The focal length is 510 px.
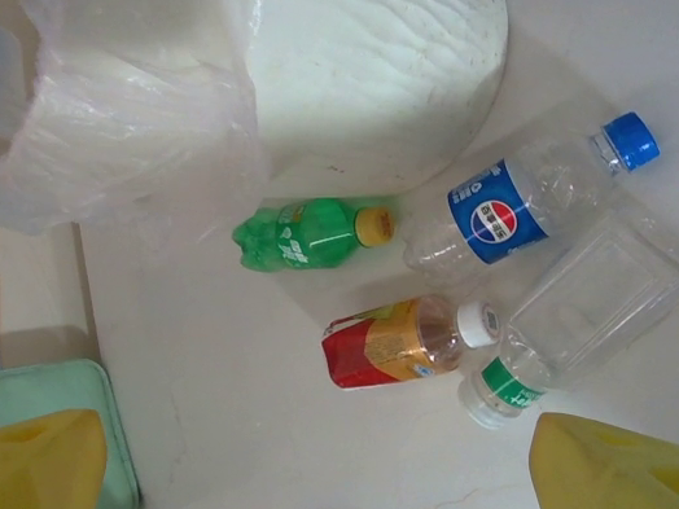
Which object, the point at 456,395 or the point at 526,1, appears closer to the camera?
the point at 526,1

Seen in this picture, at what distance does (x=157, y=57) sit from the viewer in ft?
0.525

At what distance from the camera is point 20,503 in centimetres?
6.7

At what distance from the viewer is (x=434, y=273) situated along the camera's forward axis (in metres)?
0.347

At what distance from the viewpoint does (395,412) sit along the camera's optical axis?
1.405 feet

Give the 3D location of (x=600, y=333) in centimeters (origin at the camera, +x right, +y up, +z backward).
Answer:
(13.6, -4.1, -27.2)

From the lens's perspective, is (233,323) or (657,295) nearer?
(657,295)

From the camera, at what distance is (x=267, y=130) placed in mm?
223

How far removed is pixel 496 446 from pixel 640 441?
0.317m

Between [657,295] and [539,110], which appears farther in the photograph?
[539,110]

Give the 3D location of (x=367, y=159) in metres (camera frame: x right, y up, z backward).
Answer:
(0.017, 0.058, -0.316)

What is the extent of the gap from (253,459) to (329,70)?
0.451m

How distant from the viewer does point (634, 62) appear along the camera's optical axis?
12.33 inches

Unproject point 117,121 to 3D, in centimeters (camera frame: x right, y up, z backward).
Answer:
(-7.7, 4.6, -17.2)

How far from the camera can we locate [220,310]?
0.586m

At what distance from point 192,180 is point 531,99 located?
25.0 centimetres

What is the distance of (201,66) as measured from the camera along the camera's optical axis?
170 millimetres

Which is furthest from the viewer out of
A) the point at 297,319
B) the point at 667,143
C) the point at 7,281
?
the point at 7,281

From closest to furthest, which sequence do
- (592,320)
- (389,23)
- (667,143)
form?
(389,23) < (592,320) < (667,143)

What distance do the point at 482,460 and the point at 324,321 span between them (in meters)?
0.180

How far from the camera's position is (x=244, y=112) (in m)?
0.201

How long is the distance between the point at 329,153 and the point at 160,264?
18.13 inches

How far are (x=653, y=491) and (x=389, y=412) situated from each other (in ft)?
1.245
